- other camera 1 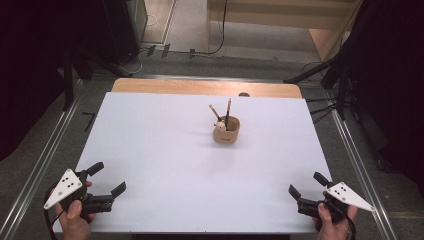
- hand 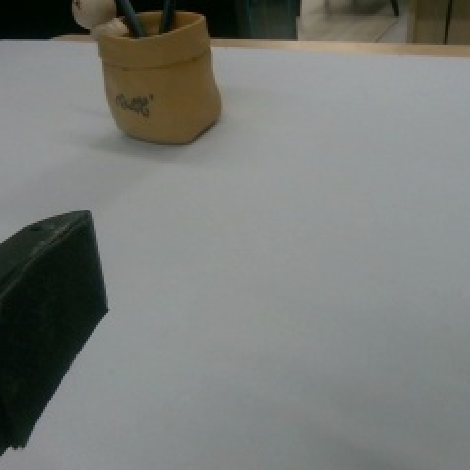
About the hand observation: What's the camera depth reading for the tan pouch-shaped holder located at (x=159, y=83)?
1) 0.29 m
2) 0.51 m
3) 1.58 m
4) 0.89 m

1)

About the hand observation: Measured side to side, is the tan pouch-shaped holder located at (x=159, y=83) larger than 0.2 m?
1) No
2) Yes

1)

